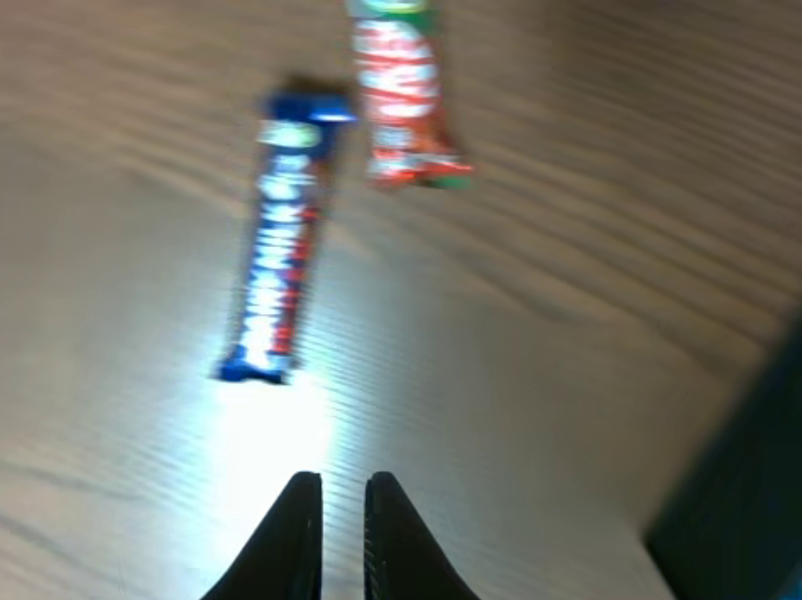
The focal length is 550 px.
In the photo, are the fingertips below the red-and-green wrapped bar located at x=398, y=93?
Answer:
yes
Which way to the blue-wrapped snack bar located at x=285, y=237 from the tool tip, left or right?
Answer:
left
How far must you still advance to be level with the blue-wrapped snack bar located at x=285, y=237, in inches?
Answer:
7.0
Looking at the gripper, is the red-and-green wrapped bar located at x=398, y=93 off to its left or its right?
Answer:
right
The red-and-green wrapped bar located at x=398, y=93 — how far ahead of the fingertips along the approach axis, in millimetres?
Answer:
194
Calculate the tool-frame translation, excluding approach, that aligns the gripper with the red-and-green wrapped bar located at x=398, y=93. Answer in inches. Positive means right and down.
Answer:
1.1, -1.9
